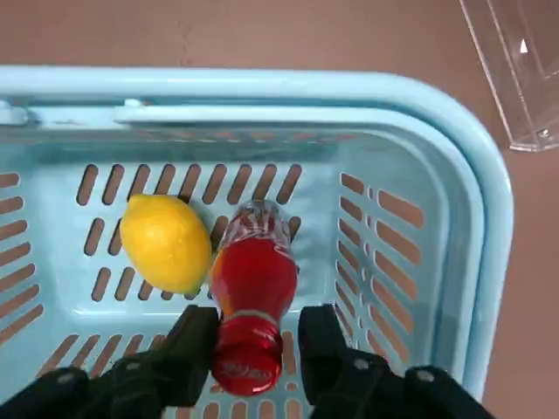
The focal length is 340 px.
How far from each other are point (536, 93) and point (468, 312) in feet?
0.83

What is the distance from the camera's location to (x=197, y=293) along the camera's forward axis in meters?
0.32

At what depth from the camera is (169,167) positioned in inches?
11.48

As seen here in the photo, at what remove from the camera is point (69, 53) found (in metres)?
0.27

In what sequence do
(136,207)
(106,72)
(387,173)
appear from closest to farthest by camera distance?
(106,72)
(387,173)
(136,207)

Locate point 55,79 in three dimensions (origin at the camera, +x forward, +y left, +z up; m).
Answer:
(0.107, 0.073, 0.043)

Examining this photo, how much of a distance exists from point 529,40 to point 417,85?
249 mm

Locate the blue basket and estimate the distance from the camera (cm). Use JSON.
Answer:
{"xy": [262, 85], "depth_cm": 11.0}

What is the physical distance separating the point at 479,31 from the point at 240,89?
264 mm

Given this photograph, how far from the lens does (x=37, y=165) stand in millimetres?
278

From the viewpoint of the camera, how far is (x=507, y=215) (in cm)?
12.5

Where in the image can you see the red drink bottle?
(255, 284)

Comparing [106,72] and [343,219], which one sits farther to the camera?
[343,219]

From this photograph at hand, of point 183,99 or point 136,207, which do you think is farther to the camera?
point 136,207

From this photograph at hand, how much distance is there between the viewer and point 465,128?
117mm

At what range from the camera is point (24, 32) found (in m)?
0.26

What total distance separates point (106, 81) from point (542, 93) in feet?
1.12

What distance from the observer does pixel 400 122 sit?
118 mm

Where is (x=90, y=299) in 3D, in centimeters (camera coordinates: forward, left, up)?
(31.8, 18.2, -8.2)
